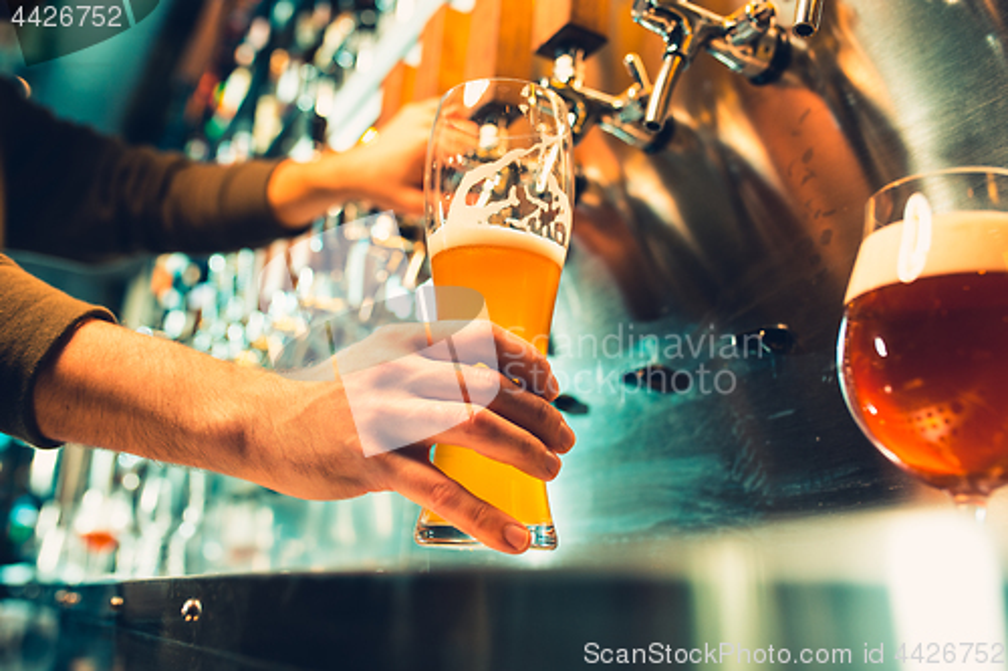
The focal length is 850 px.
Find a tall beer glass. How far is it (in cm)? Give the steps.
Pixel: (500, 252)
Opposite edges: (476, 543), (505, 79)
Size in pixels = √((505 - 476)² + (543 - 79)²) = 465 px
Real size ≈ 23.0 cm
Depth = focal length × real size / size in pixels = 850 × 23.0 / 465 = 42.0 cm
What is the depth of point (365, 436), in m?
0.37
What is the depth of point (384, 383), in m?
0.37
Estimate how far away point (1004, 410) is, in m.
0.27
